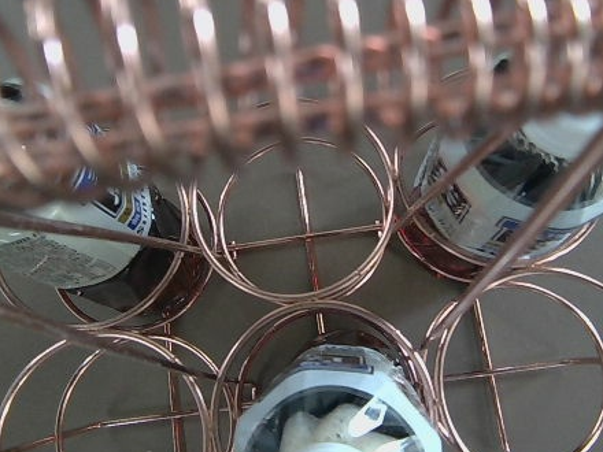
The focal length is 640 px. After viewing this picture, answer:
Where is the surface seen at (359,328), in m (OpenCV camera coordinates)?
(0.033, 0.057, 0.363)

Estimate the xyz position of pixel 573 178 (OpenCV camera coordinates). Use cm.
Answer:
(5.3, -0.9, 12.4)

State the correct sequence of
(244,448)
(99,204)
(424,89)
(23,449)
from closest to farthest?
1. (424,89)
2. (244,448)
3. (99,204)
4. (23,449)

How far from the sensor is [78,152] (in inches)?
2.75

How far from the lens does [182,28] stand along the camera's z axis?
1.345 feet

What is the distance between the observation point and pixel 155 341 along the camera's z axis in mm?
368

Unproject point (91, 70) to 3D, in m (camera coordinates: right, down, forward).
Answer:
(-0.136, -0.101, 0.408)

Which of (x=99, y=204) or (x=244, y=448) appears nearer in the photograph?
(x=244, y=448)

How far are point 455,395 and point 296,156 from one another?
161mm

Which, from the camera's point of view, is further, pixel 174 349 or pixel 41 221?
pixel 174 349

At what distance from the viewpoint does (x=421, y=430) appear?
18.8 cm

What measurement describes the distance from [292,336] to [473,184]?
0.185 m

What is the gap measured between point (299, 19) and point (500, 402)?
258 millimetres

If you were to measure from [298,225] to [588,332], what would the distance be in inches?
6.84

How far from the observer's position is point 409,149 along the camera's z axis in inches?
15.10

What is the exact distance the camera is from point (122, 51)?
7.2 cm

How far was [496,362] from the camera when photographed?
0.360 meters

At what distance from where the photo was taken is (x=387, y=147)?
386 mm

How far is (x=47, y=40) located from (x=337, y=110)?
0.038 m

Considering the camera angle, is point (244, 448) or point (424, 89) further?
point (244, 448)

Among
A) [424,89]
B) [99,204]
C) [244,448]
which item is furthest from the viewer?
[99,204]

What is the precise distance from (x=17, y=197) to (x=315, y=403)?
131mm

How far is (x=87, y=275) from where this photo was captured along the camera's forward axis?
0.259 meters
